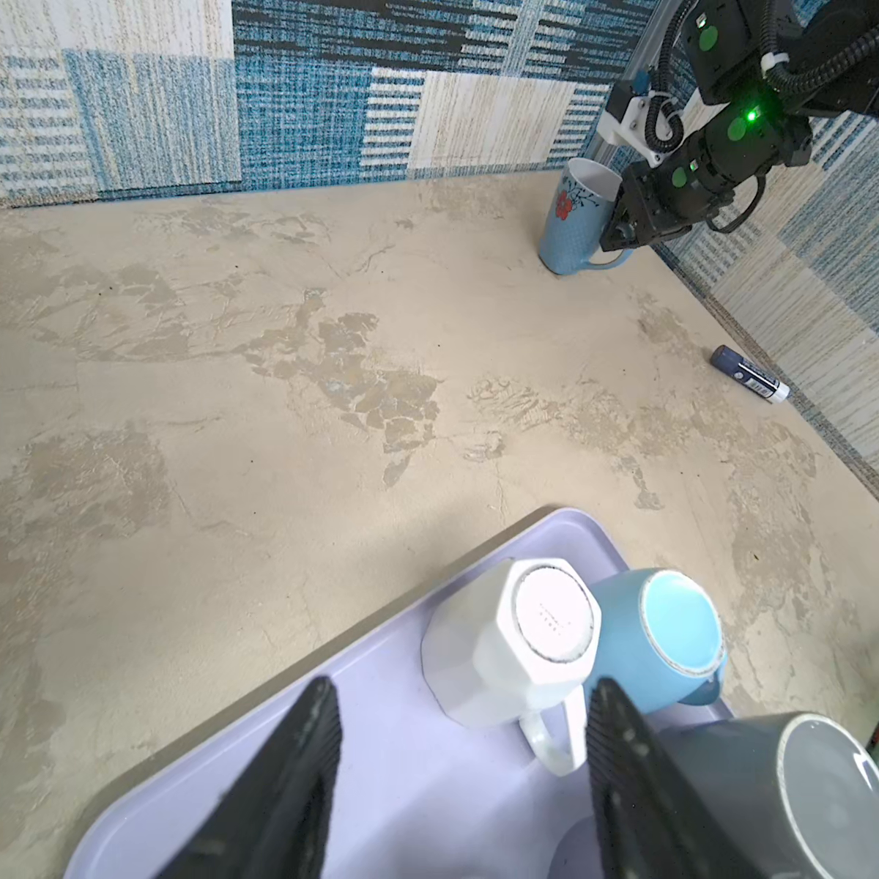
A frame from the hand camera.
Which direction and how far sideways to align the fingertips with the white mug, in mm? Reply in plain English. It's 25 millimetres right.
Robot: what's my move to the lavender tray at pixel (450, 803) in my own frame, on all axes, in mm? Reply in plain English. 9 millimetres left, 234 millimetres down and 107 millimetres forward to reach the lavender tray.
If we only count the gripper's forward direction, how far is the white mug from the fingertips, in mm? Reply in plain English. Close to 115 millimetres.
